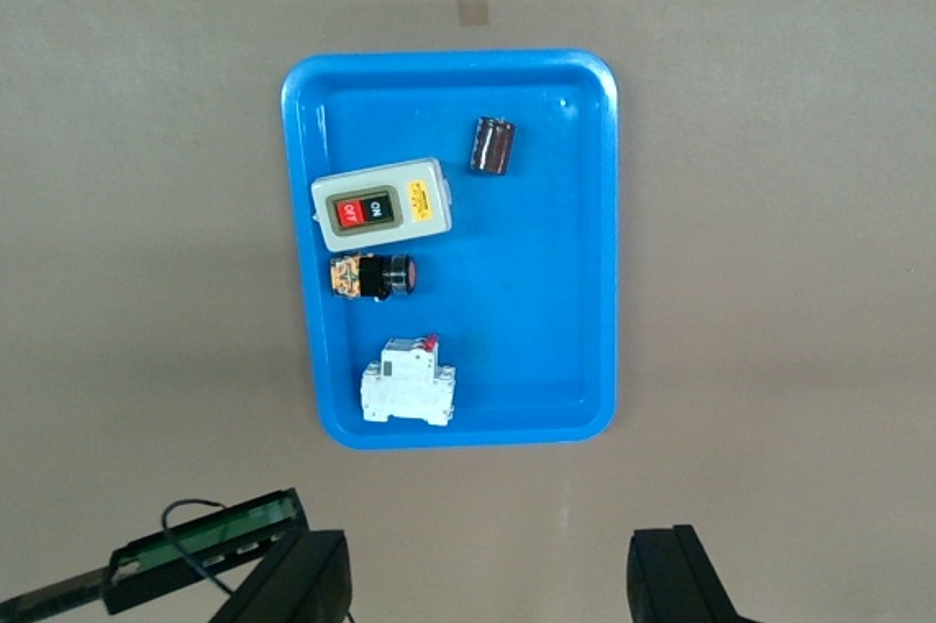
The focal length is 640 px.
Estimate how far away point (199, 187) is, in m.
0.53
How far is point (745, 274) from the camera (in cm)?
57.1
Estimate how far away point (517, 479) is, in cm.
61.8
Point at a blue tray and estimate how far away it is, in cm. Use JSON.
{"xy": [515, 291], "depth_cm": 56.7}
